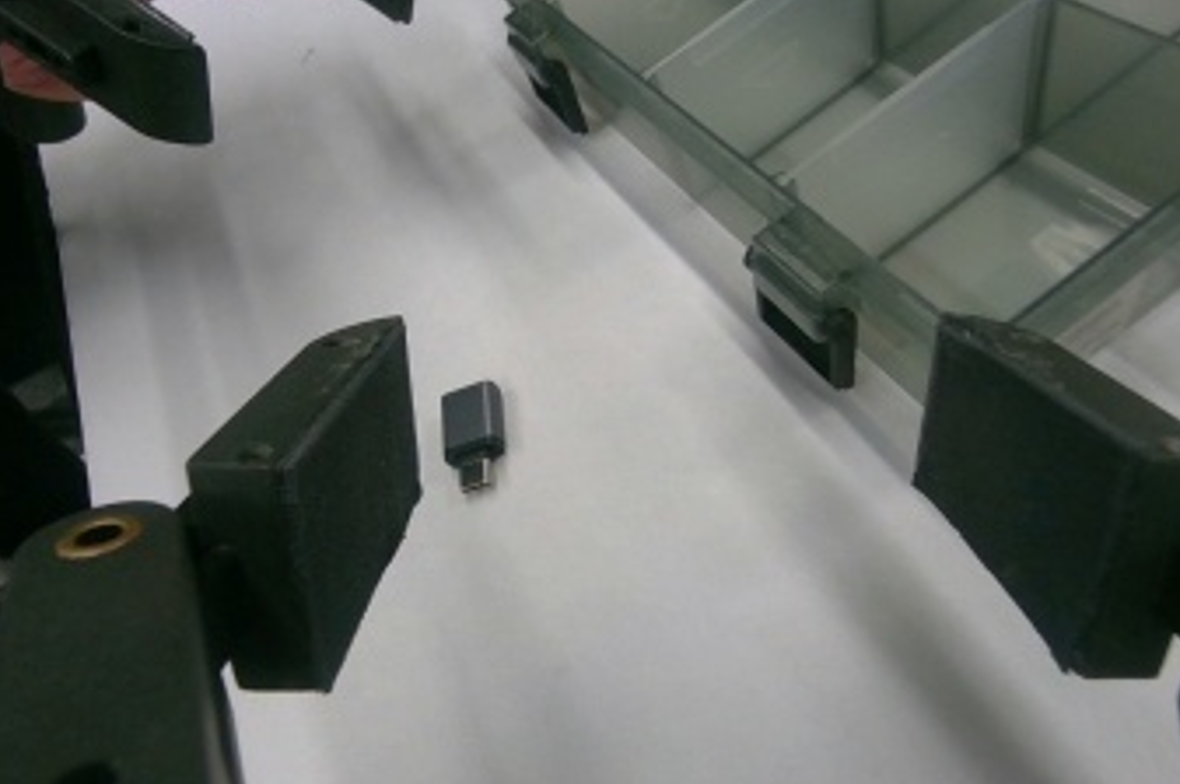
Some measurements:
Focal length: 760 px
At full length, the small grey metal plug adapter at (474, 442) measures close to 1.0 inches.
